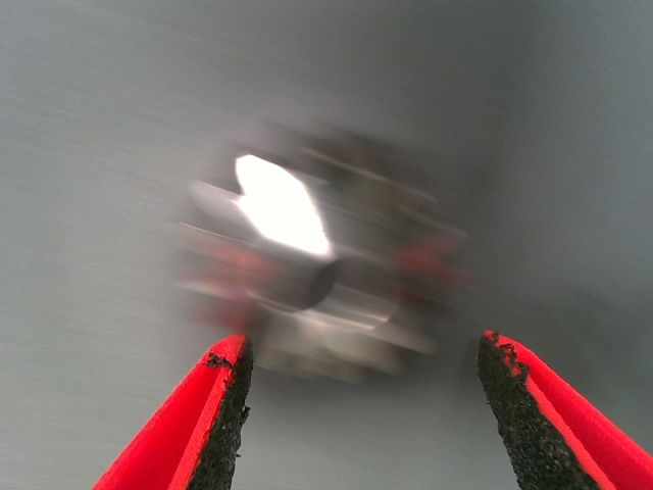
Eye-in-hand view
- Is it the spot at pixel [107, 333] or the spot at pixel [356, 85] that's farther from the camera?
= spot at pixel [107, 333]
- At what distance from the camera does the spot at pixel [568, 183] appear (meters)?
= 0.089
- camera-to-spot at pixel [494, 290] minus camera-to-spot at pixel [38, 96] (meters)?
= 0.027
- Is the spot at pixel [304, 309] in excess of 0.062 meters from the lens? Reply YES or NO.
= YES.
- Looking at this photo, what's the depth of the spot at pixel [394, 153] (meters)?
= 0.083
- In three-dimensional space, how far apart are the spot at pixel [394, 153] and the spot at pixel [107, 333] (meters)?
= 0.084
- Based on this photo, what's the distance between the spot at pixel [304, 309] and the spot at pixel [356, 85] (meters)?
= 0.050
